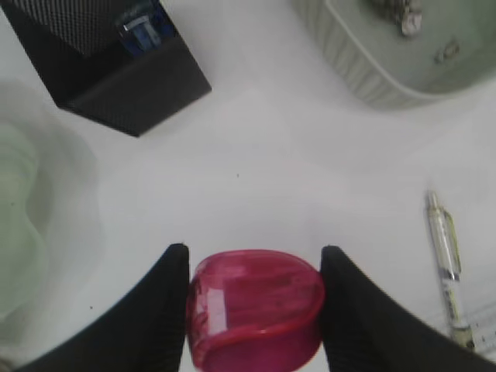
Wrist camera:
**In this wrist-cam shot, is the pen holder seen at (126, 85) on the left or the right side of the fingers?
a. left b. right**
a

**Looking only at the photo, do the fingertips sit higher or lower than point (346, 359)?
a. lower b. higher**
b

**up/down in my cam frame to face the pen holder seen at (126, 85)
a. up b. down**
a

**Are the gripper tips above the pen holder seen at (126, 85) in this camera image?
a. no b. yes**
a

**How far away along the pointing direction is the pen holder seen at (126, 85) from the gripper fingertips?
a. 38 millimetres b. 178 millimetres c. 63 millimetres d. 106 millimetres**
d

